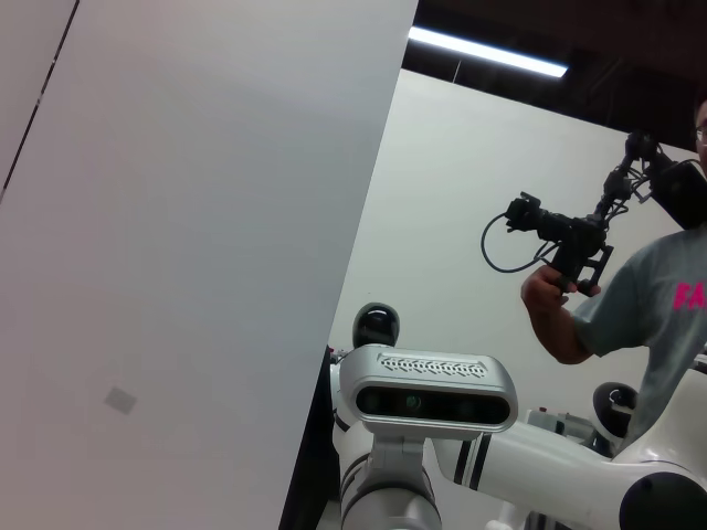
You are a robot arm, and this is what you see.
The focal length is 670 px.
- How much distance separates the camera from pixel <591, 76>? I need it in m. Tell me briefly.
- Roughly 4.45 m.
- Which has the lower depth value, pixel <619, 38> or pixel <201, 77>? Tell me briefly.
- I'd say pixel <201, 77>.
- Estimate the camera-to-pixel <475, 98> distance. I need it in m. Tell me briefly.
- Approximately 3.60 m.
